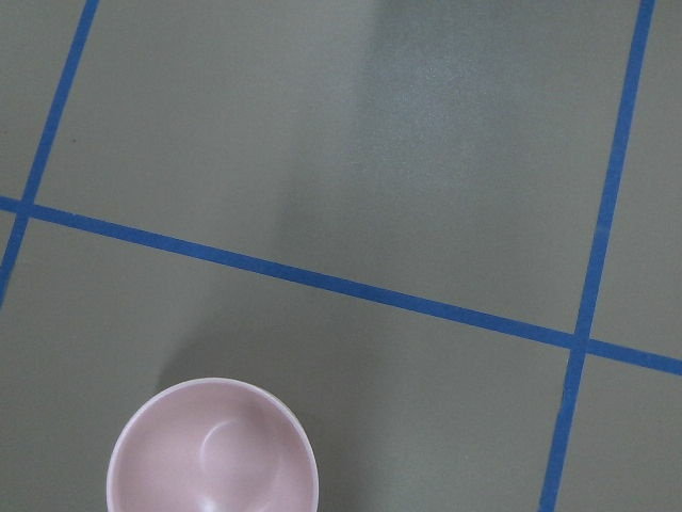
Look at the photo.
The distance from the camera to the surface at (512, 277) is 13 inches.
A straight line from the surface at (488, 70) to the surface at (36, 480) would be 17 inches long.
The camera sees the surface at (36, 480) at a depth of 13 inches.
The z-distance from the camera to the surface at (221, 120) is 14 inches.
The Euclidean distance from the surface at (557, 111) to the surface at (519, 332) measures 6 inches.
